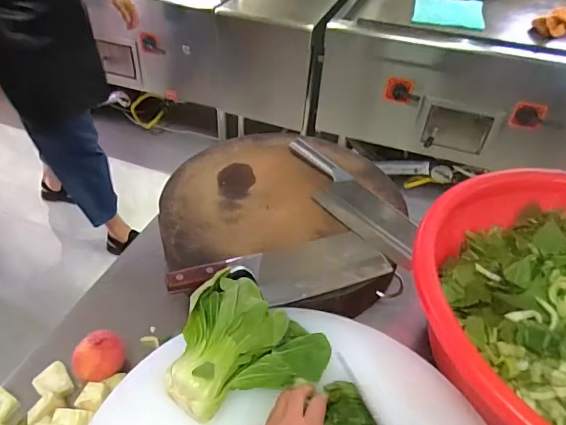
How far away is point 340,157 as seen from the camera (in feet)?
2.657

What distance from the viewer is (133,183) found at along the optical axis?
1.866 m

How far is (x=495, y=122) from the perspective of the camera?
1.645 m

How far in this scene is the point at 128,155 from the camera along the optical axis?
2383mm

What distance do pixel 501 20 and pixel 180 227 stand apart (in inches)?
61.43

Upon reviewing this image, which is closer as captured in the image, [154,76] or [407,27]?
[407,27]

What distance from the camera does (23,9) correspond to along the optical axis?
1205 mm

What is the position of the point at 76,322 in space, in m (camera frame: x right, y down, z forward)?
(-0.304, 0.162, 0.623)

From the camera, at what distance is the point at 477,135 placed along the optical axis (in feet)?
5.528

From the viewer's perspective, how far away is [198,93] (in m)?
2.310

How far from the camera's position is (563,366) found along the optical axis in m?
0.458

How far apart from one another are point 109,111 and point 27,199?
0.621 meters

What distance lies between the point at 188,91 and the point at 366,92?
94.2 cm

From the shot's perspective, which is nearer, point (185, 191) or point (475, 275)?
point (475, 275)

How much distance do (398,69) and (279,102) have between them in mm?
632

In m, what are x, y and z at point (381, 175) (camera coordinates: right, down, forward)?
(0.175, -0.065, 0.789)

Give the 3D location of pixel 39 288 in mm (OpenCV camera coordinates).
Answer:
(-938, 294, 1619)

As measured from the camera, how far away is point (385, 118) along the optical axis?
7.700 ft

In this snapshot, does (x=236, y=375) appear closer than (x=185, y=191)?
Yes

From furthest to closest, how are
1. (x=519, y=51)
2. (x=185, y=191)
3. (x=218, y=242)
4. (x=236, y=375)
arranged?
(x=519, y=51) > (x=185, y=191) > (x=218, y=242) > (x=236, y=375)

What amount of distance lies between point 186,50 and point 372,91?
978mm

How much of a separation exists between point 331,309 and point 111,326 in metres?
0.322

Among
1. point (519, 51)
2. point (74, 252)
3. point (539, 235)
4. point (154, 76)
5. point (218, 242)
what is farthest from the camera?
point (154, 76)
